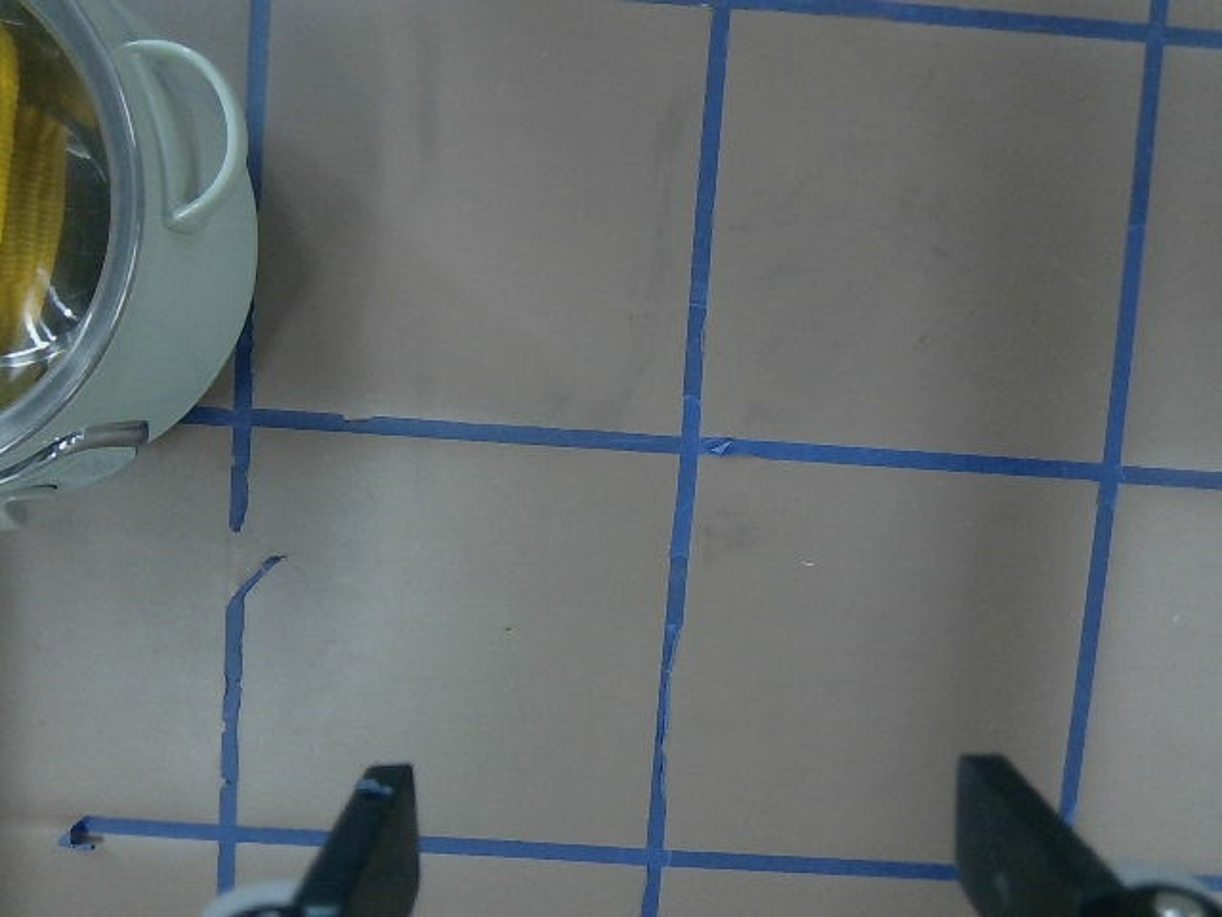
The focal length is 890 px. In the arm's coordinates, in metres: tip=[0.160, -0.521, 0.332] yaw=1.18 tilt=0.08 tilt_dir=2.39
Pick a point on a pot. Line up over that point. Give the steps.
Pot: at (136, 318)
Where the gripper would land: (624, 549)
Offset right in the image ~ -0.199 m
Offset up in the image ~ 0.115 m
Image right, in the arm's axes = (cos(yaw), sin(yaw)) = (cos(1.18), sin(1.18)) = (0.381, 0.925)
Image up, in the arm's axes = (-sin(yaw), cos(yaw)) = (-0.925, 0.381)
Move = offset right * image right + offset up * image up = -0.199 * (0.381, 0.925) + 0.115 * (-0.925, 0.381) = (-0.182, -0.140) m
New position = tip + move = (0.160, -0.521) + (-0.182, -0.140) = (-0.022, -0.661) m
Length of the move = sqrt((-0.182)**2 + (-0.140)**2) = 0.230 m
Lined up before the move (within 0.02 m)? 0.230 >= 0.02, so no
